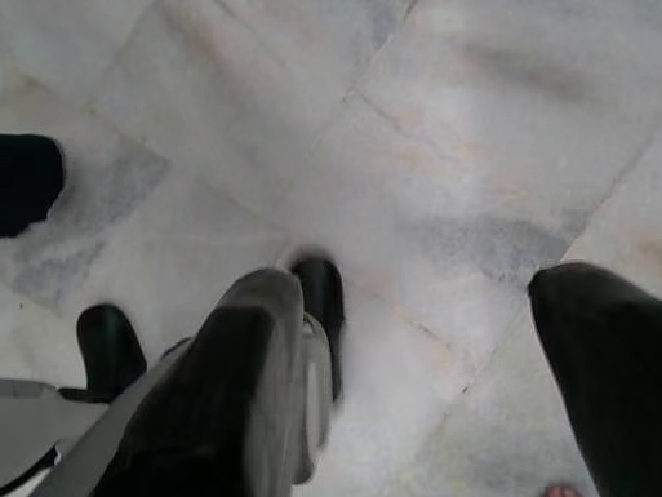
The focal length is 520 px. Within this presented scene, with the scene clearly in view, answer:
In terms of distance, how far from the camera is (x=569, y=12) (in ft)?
1.93

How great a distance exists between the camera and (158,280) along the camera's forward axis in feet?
2.16

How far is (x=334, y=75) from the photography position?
2.035 ft

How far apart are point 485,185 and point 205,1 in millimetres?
408

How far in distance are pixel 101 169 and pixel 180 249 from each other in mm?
143

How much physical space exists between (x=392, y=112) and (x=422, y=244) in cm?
16.0

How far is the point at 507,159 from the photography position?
0.60 metres

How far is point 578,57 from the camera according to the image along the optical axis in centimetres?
58.9

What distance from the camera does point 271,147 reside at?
24.93 inches

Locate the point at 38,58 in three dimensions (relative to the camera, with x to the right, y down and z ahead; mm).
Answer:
(-371, -241, 662)

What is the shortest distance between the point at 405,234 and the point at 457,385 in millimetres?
190

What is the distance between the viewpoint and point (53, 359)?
68.0cm

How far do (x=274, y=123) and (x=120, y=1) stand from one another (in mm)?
250

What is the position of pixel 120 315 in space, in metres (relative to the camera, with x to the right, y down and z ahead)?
(-0.262, 0.083, 0.660)

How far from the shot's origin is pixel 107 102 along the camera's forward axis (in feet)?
2.15

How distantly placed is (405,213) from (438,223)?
4.0 centimetres

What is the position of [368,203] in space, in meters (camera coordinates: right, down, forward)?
(0.045, -0.054, 0.625)

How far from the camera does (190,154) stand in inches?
25.39
